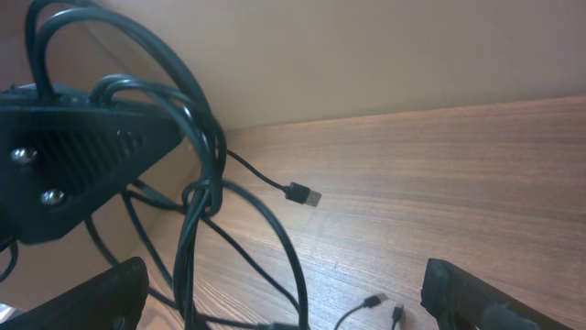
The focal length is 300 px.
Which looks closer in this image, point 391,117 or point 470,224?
point 470,224

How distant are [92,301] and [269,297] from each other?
513 millimetres

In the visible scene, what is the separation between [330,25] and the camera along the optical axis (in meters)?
0.60

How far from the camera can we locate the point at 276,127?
0.96 m

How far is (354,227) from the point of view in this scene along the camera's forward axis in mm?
534

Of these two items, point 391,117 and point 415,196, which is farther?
point 391,117

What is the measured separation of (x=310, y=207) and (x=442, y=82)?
0.36 metres

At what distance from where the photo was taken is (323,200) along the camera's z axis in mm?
624

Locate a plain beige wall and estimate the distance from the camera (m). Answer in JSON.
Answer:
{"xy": [366, 46], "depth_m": 0.599}

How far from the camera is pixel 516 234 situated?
38.5 cm

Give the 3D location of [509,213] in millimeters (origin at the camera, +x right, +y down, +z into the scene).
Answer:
(304, 67, 407)

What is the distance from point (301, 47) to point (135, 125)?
609mm

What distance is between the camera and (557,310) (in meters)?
0.32

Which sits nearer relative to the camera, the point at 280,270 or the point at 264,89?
the point at 280,270

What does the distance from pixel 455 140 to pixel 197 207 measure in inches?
20.99

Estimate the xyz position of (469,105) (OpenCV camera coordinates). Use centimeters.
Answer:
(35.0, -11.4, 57.4)

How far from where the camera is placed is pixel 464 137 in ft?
1.74

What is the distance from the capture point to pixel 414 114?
64.2 cm
